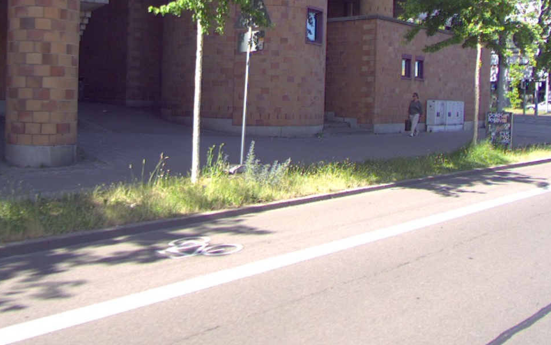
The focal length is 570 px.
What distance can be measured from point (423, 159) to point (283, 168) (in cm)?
563

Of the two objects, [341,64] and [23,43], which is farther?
[341,64]

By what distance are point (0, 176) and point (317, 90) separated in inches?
508

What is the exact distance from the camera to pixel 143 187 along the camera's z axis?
7.97m

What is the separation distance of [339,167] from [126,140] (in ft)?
17.4

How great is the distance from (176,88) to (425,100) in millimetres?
9948

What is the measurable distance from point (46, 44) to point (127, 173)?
263 cm

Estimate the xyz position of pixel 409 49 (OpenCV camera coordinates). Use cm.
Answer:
(553, -497, 2465)

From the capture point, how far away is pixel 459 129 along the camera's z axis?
89.1 ft

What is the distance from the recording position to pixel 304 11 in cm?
1886

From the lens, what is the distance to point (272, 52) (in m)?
18.4

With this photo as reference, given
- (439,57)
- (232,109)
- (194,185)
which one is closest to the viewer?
(194,185)

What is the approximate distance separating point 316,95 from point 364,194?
10498 mm

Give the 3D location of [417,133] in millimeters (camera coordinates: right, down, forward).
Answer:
(5318, -1462, 22863)

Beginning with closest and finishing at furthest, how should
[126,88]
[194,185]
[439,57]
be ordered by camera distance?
[194,185]
[126,88]
[439,57]

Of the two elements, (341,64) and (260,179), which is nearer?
(260,179)

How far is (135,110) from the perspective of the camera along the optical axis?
2163 cm

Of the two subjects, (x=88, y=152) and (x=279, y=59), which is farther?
(x=279, y=59)

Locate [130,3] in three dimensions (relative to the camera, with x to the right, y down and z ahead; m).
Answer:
(-6.02, -6.80, 22.90)

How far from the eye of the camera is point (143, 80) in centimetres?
2366

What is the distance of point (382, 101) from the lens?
23312 millimetres

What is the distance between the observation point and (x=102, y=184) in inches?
314

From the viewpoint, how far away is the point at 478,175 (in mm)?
12829
